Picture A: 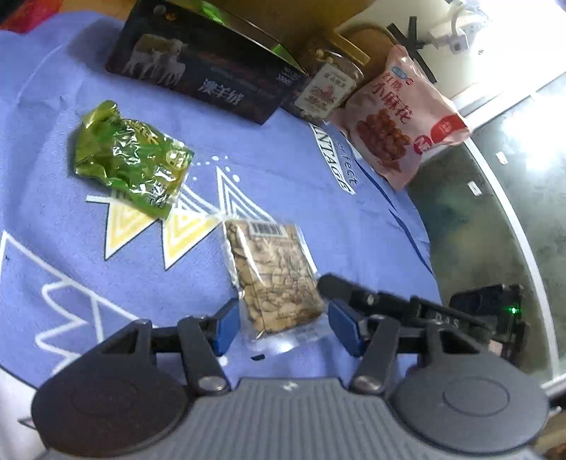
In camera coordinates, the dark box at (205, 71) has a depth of 20.4 cm.
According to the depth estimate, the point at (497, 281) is 47.3 cm from the camera.
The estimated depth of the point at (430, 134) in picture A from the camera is 42.3 cm.
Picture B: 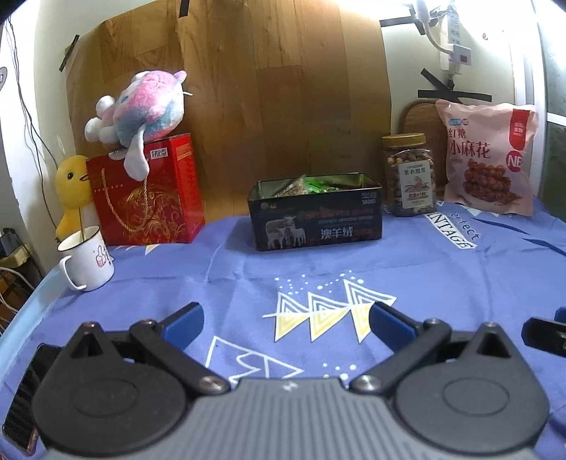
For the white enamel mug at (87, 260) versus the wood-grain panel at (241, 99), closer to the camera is the white enamel mug.
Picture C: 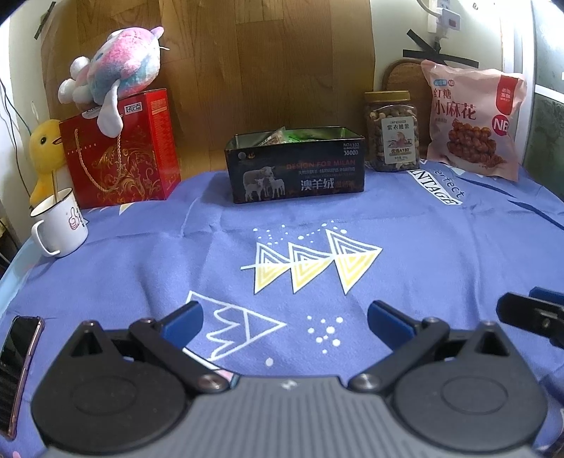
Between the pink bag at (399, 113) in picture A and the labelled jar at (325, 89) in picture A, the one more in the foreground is the labelled jar.
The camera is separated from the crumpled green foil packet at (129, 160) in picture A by 13.5 cm.
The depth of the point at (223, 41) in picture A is 18.1 cm.
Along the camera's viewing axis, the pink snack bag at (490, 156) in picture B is 37.6 cm out.
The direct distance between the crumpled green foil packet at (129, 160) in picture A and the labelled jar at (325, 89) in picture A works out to 32.1 cm.
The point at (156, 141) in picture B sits 37.4 cm from the camera.
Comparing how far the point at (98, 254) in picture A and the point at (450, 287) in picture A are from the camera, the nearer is the point at (98, 254) in picture A.
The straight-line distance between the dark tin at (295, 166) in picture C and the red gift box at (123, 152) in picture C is 29.0 cm.
